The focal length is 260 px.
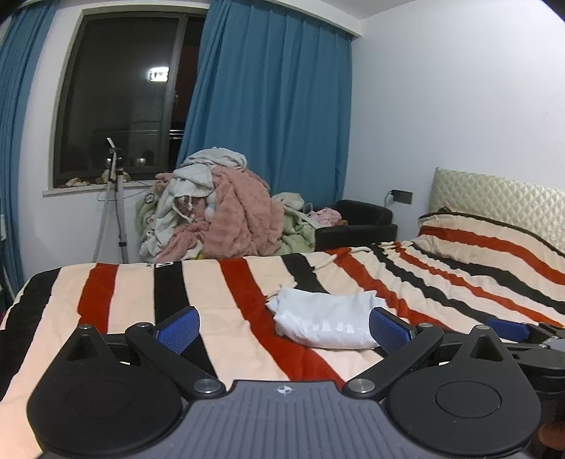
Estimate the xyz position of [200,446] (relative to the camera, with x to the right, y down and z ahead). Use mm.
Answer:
(-18, 41, 40)

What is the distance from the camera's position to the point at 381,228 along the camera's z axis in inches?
68.29

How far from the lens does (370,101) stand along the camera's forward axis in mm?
1885

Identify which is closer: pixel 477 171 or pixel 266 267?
pixel 266 267

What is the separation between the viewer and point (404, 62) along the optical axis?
4.934ft

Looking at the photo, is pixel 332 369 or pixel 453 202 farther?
pixel 453 202

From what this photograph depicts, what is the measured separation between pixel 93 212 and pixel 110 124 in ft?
2.169

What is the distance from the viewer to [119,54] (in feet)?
4.152

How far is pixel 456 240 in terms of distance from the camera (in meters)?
1.115

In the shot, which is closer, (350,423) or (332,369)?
(350,423)

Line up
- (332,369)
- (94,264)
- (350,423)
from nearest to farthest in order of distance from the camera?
(350,423) → (332,369) → (94,264)

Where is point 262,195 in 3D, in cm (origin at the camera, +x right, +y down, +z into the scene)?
(-13.6, -29.1, 149.9)

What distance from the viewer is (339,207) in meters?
2.144

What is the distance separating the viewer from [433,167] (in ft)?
4.903

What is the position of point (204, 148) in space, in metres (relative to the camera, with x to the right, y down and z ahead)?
(-0.569, -0.677, 1.678)

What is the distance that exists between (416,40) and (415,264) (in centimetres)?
173.8

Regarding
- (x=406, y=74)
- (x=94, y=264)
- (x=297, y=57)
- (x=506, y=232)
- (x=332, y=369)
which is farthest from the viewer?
(x=297, y=57)

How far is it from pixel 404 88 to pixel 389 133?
39.0 centimetres

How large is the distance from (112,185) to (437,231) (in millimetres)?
1879

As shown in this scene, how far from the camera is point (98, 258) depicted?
142.7 cm

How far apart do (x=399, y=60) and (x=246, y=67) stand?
120.3 centimetres

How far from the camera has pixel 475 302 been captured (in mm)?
709

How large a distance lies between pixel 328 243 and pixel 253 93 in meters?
1.265
